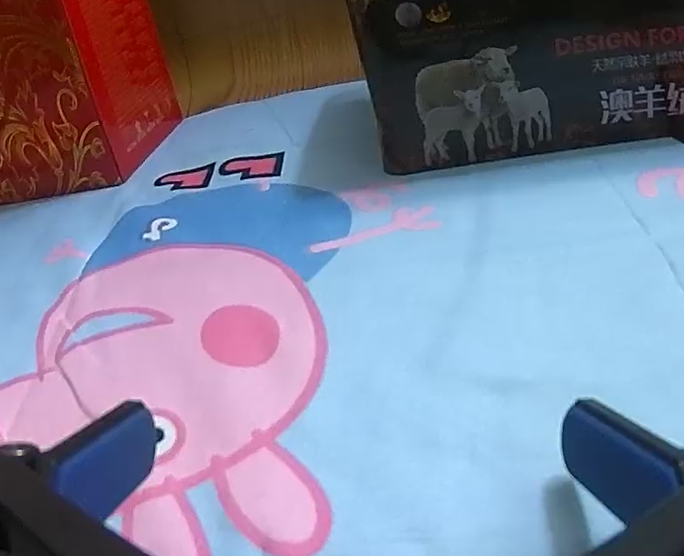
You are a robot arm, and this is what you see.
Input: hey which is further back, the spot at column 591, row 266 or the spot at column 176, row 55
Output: spot at column 176, row 55
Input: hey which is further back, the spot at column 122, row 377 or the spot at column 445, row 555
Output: spot at column 122, row 377
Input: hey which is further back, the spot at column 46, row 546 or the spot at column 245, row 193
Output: spot at column 245, row 193
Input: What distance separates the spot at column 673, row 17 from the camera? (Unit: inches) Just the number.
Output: 9.5
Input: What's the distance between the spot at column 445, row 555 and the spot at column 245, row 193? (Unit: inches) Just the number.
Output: 8.5
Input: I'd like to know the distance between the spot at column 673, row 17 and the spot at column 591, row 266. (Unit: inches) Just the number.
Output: 5.1
